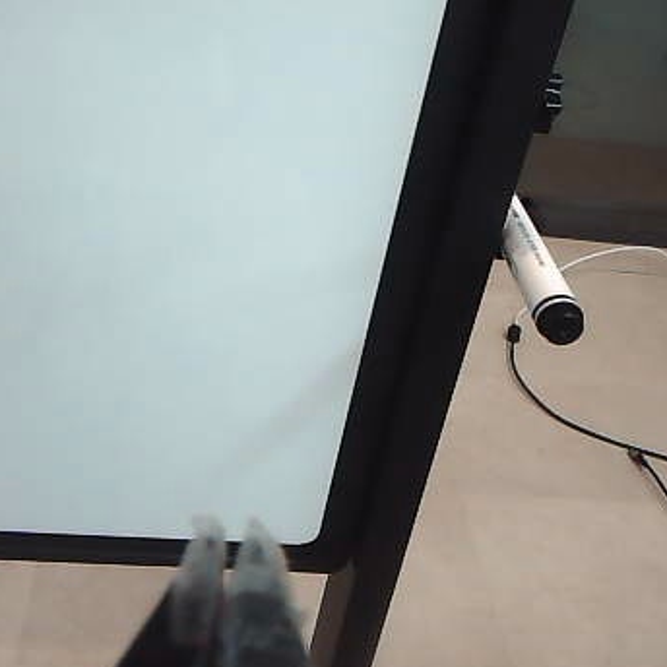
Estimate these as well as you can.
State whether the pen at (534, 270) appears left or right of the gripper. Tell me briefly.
Right, judging by the image.

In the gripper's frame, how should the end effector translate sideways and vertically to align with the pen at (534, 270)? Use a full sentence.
It's 80 millimeters to the right and 89 millimeters down in the gripper's frame.

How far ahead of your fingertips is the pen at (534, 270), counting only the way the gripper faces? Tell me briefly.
Around 181 millimeters to go.

